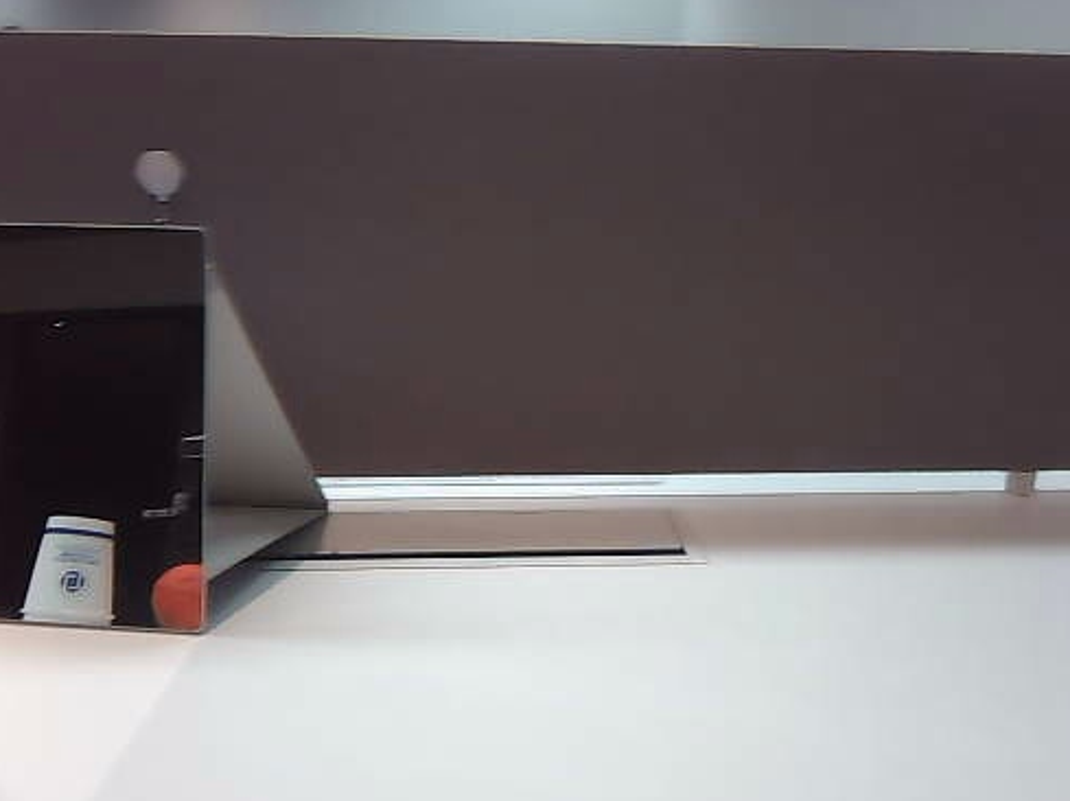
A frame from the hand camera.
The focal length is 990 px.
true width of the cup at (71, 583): 0.048 m
